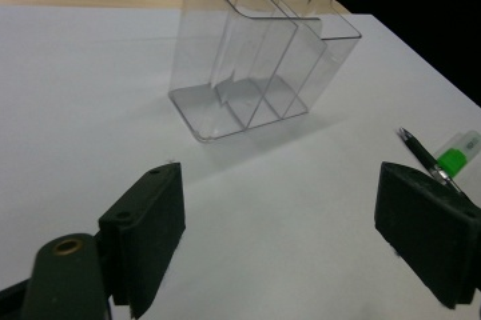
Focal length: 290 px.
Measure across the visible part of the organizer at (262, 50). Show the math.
Actual span: about 13.4 cm
Edges: (173, 70), (337, 70)
Span in the image = 337 - 173 = 164 px
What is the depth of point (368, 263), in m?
0.204
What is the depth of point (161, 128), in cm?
21.2
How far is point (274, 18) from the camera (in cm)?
15.2
